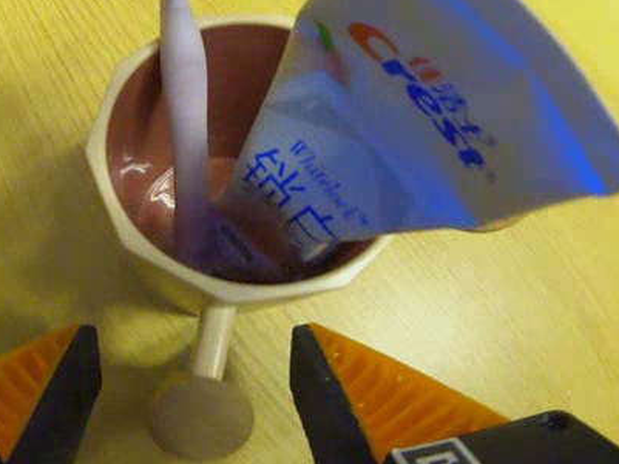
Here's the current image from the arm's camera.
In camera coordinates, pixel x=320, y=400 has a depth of 12.4 cm.
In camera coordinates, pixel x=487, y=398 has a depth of 22.6 cm.
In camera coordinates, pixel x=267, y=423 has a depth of 19.6 cm.
